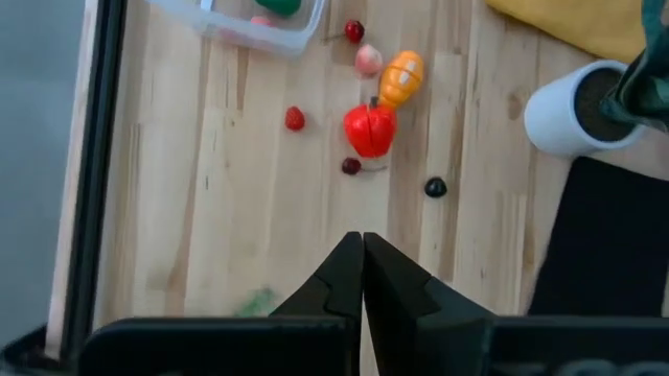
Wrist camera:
How wide is the red tomato, so I know how far to open the claw?
A) 18.7 centimeters
B) 5.4 centimeters
C) 12.4 centimeters
D) 8.2 centimeters
Answer: B
Estimate the distance between the camera and the dark ball.
A) 39.1 centimeters
B) 22.1 centimeters
Answer: A
What's the z-distance of the red tomato from the camera?
A) 35.5 centimeters
B) 59.2 centimeters
Answer: A
